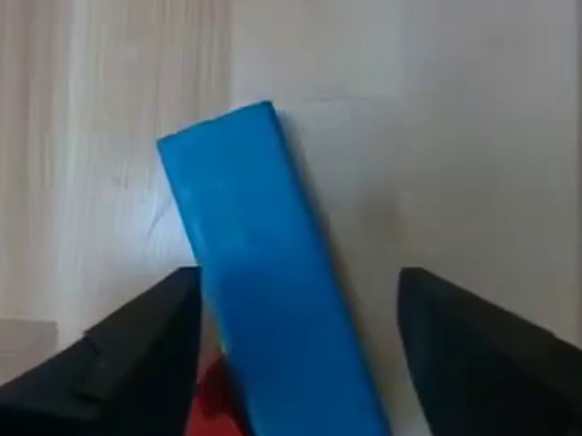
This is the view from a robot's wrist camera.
What's the distance to the blue block at (273, 333) from the camera position? Measure in millimeters.
Answer:
123
Work out how far the red block at (210, 433) is from the camera's viewpoint. Measure in millimeters.
Answer:
130
Okay, point (272, 14) versus point (157, 290): which one's closer to the camera?
Answer:
point (157, 290)
Camera-to-point (284, 127) range? Measure in millimeters.
Answer:
142
